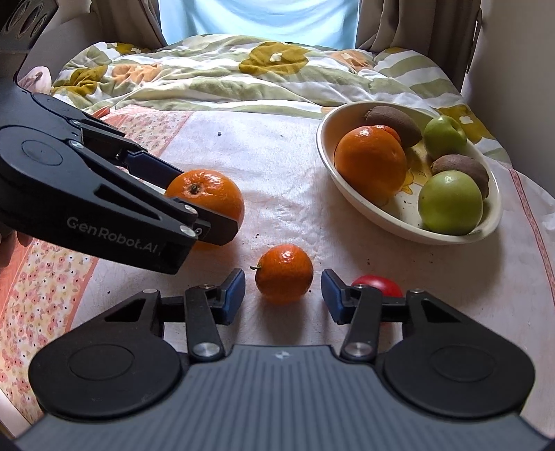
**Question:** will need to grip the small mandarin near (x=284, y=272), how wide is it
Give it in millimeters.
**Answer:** The small mandarin near (x=284, y=272): about 31 millimeters.

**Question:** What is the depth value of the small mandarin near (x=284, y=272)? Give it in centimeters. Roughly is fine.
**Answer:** That's 13 centimeters.

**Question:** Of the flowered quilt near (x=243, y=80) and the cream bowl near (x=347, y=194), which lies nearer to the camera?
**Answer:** Closer: the cream bowl

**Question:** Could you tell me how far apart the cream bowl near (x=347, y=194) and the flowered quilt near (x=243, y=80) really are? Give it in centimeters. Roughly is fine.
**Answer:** 71 centimeters

